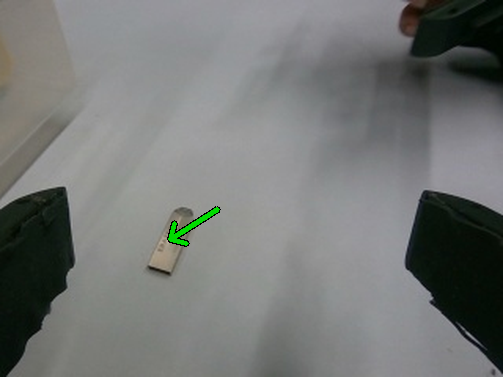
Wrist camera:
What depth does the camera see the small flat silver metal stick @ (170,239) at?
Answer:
about 7 inches
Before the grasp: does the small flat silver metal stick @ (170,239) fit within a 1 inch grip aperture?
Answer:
yes
